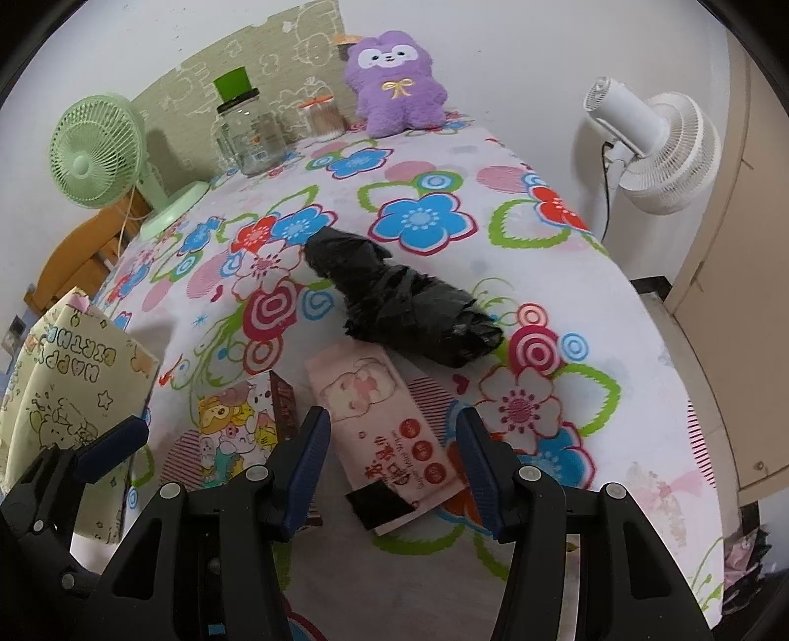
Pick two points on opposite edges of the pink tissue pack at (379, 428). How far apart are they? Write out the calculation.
True span ≈ 4.0 cm
Edge pixels: (336, 452), (418, 408)
Apparent span = sqrt((418 - 336)^2 + (452 - 408)^2) = 93 px
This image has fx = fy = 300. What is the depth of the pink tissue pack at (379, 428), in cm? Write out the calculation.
Distance from the camera = focal length * true span / apparent span = 300 * 4.0 / 93 = 12.9 cm
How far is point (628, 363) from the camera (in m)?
0.120
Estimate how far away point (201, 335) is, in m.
0.198
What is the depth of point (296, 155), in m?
0.410
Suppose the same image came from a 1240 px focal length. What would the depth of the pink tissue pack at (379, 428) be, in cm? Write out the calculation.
Distance from the camera = focal length * true span / apparent span = 1240 * 4.0 / 93 = 53.3 cm
